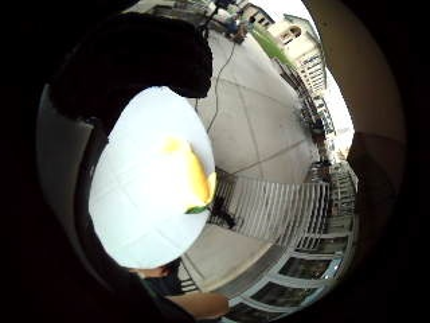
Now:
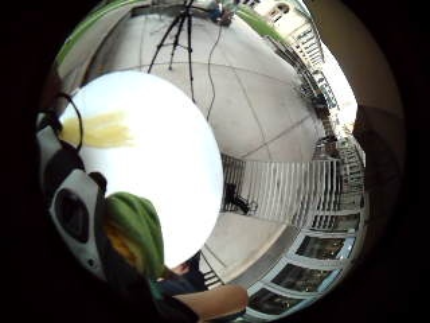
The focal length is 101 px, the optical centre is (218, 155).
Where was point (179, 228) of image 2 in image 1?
[166, 230]
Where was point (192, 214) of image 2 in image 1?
[181, 219]
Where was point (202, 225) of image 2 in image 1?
[188, 230]
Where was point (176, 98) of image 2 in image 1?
[183, 110]
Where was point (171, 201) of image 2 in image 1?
[163, 203]
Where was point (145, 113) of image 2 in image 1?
[153, 119]
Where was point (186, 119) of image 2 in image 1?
[188, 131]
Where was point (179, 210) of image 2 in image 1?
[169, 213]
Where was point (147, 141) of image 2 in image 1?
[150, 145]
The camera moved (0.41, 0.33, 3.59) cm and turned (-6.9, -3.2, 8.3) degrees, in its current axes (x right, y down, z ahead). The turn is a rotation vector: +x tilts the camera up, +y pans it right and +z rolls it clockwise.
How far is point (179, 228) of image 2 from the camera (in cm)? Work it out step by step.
Same point in image 1: (166, 230)
Lens distortion: too large to triangulate
Depth ≈ 26.7 cm
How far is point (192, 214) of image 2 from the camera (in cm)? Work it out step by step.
Same point in image 1: (181, 219)
Lens distortion: too large to triangulate
Depth ≈ 29.3 cm
